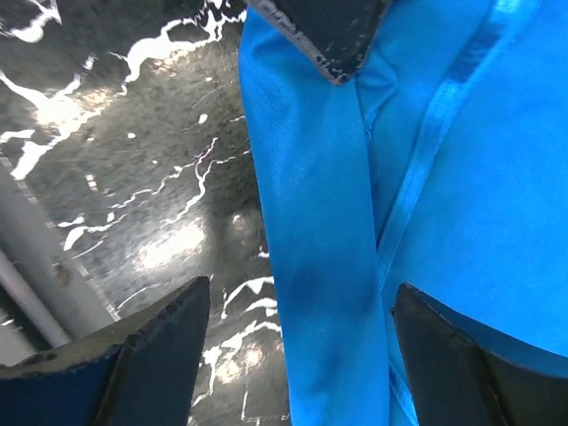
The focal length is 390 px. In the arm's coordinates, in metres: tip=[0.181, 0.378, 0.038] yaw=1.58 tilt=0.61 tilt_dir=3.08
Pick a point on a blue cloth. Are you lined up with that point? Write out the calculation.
Blue cloth: pixel (450, 173)
Spot straight below the gripper: (296, 278)
Offset right in the image ≈ 0.066 m
Offset up in the image ≈ 0.042 m
Image right, in the arm's axes = (cos(yaw), sin(yaw)) = (cos(1.58), sin(1.58)) = (-0.009, 1.000)
Image up, in the arm's axes = (-sin(yaw), cos(yaw)) = (-1.000, -0.009)
Move = offset right × image right + offset up × image up = 0.066 × (-0.009, 1.000) + 0.042 × (-1.000, -0.009) = (-0.043, 0.066) m
Goal = tip + move = (0.181, 0.378) + (-0.043, 0.066) = (0.138, 0.444) m
Distance to move = √((-0.043)² + 0.066²) = 0.079 m
Lined up (within 0.02 m)? 0.079 ≥ 0.02, so no
